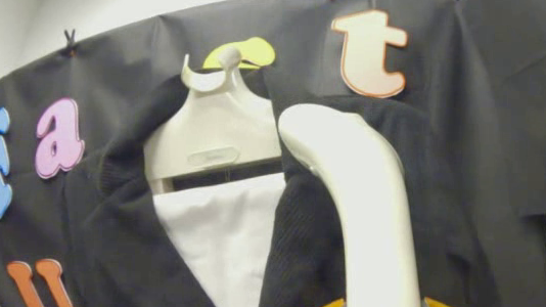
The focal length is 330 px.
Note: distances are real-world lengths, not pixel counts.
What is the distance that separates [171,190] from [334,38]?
71.8cm

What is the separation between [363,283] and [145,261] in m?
0.200

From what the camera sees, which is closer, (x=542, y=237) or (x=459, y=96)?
(x=542, y=237)

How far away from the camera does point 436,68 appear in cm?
81.3

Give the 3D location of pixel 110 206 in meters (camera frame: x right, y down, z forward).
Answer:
(-0.144, 0.046, 0.254)

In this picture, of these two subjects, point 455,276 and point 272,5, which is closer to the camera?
point 455,276

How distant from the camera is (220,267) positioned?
9.82 inches

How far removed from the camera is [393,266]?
0.358ft

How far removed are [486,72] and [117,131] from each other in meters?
0.874

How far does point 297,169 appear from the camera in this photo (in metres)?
0.245

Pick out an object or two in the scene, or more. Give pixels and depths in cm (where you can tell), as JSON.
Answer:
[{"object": "white hanger", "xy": [215, 140]}, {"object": "garment steamer", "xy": [365, 247]}, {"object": "dark jacket", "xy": [134, 278], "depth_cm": 23.6}, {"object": "white shirt", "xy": [227, 247], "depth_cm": 25.3}]

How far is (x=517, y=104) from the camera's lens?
0.602 meters

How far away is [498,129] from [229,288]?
78.6 cm

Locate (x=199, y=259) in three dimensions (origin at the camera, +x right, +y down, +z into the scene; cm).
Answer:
(-6.6, 9.5, 25.4)

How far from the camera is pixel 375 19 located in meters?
0.815

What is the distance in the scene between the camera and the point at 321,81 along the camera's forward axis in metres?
0.806

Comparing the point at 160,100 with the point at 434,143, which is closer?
the point at 434,143

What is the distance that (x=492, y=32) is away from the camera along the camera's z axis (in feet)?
2.192
